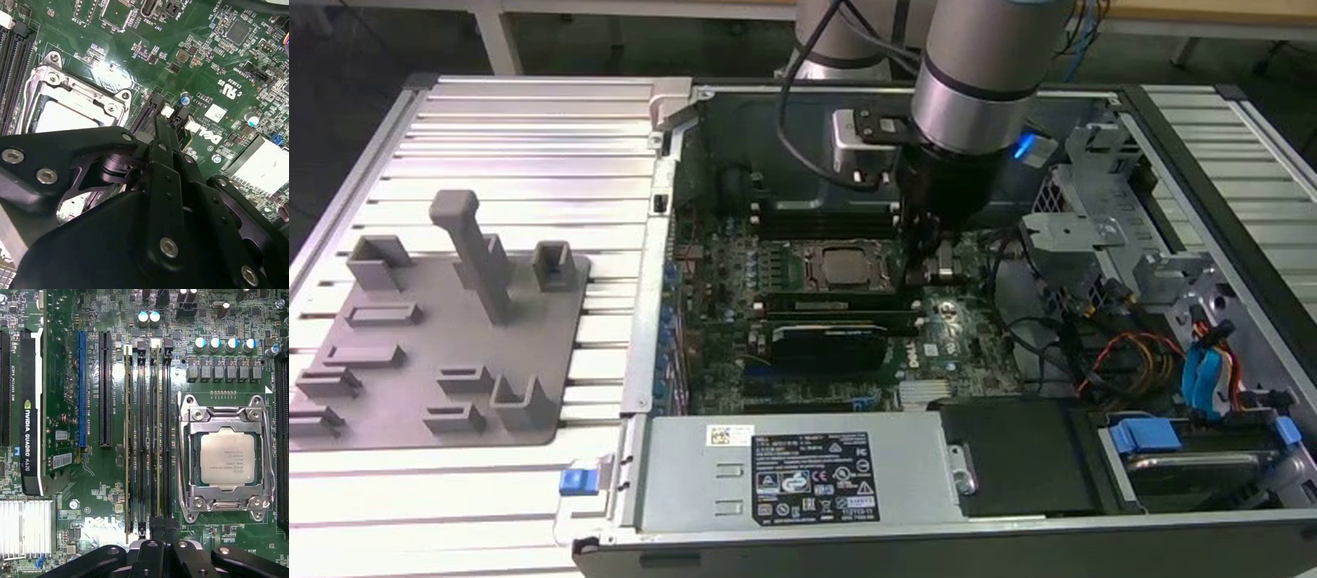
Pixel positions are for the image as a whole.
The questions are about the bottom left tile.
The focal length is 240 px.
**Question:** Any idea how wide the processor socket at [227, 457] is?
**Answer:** 4.4 centimetres

